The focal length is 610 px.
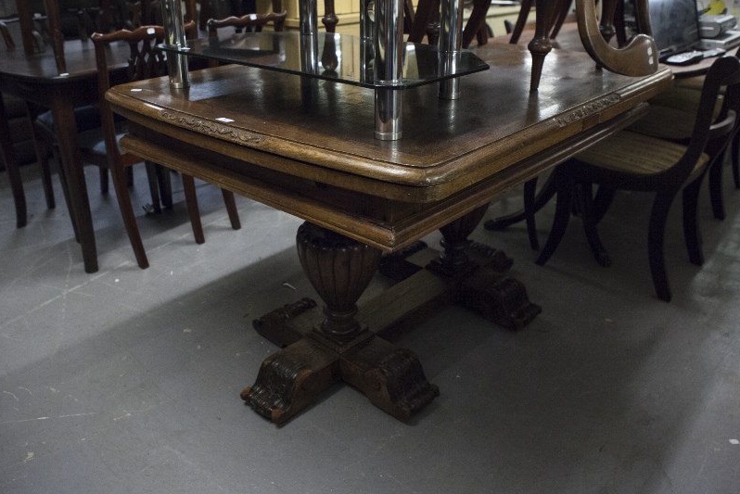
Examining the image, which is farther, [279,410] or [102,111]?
[102,111]

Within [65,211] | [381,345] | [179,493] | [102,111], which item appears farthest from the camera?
[65,211]

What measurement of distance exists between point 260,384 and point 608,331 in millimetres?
1095

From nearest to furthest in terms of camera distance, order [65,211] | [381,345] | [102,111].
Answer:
[381,345] → [102,111] → [65,211]

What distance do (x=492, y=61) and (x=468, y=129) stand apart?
2.35 feet

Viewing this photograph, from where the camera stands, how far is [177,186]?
3.11 metres

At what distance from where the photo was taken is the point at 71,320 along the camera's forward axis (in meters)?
1.98

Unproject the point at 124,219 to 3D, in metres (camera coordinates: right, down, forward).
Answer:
(-0.90, -0.10, 2.23)

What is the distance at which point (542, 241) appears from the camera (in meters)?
2.53

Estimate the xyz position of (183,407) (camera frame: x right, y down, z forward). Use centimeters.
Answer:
(-49, 42, 161)

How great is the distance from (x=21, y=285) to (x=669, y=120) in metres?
2.49

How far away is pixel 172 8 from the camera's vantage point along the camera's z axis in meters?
1.46

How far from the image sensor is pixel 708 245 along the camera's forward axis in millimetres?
2516

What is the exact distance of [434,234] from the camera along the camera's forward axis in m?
2.57

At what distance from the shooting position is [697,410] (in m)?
1.62

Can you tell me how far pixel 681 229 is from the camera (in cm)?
266

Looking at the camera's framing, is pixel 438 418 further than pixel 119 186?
No

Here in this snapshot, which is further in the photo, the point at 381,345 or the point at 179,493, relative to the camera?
the point at 381,345

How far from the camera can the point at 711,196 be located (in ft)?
8.98

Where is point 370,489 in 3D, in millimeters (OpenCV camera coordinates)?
(0, 538, 1380)

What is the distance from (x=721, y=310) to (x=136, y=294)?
1975 mm

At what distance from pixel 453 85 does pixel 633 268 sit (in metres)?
1.30

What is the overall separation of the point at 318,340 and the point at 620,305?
1.06m
